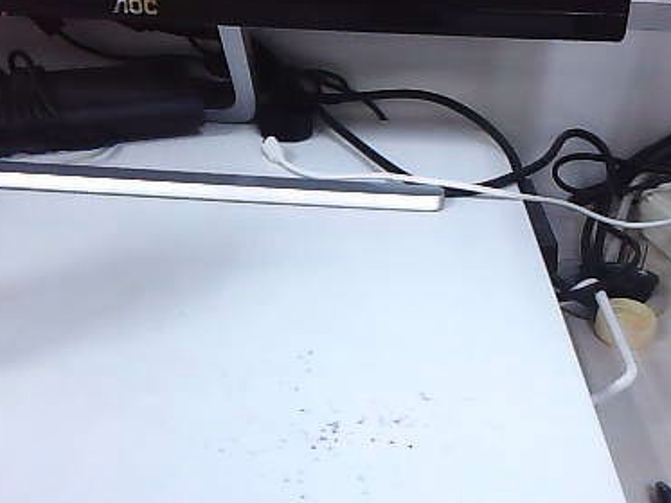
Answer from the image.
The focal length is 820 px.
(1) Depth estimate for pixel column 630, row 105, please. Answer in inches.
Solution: 22.9 inches, roughly.
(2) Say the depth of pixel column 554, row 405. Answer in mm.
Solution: About 299 millimetres from the camera.
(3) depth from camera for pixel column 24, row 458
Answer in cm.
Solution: It's 27.7 centimetres away.
